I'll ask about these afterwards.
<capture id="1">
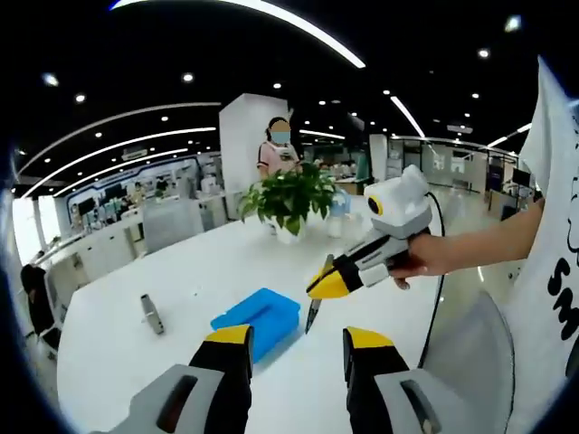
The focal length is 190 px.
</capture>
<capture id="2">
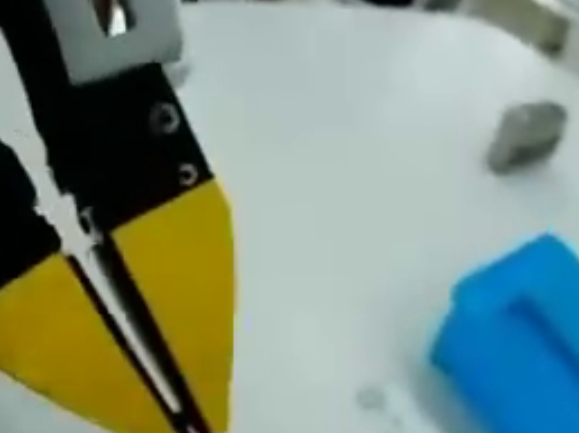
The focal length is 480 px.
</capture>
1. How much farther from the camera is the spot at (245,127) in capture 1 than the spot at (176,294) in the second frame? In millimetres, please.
2545 mm
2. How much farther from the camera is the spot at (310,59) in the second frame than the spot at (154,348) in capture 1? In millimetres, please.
298 mm
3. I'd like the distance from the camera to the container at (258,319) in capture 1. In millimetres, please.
417 mm
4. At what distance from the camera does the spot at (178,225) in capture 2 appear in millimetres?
81 mm
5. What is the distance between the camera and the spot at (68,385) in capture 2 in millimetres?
73 mm
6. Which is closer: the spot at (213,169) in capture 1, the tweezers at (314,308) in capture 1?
The tweezers at (314,308) in capture 1
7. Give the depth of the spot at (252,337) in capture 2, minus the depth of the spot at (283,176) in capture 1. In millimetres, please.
-476 mm
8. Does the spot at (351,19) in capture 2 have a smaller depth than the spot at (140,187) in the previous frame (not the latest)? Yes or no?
Yes
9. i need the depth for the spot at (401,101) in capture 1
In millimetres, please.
2911 mm
